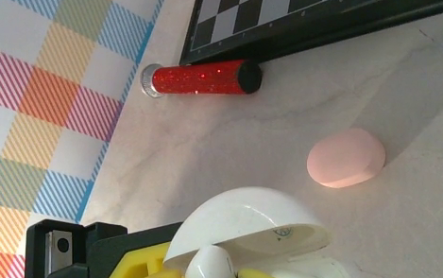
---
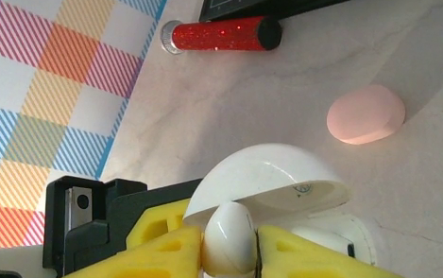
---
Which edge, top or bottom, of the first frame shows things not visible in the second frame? Top.
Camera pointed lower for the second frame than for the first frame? Yes.
